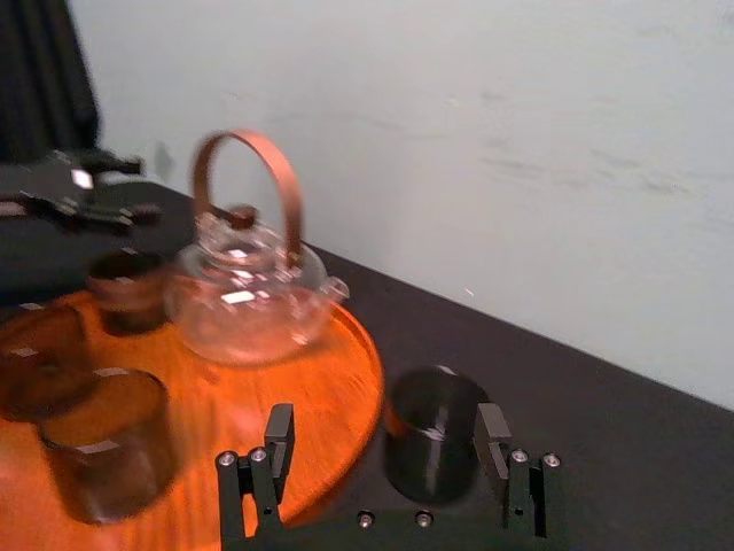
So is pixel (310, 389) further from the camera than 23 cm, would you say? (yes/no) Yes
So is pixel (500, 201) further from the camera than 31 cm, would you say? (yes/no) Yes
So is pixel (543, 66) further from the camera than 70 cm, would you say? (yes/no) No
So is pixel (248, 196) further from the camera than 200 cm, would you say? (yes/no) No
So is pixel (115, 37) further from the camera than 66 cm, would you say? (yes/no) Yes
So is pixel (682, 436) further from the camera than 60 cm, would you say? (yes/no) No
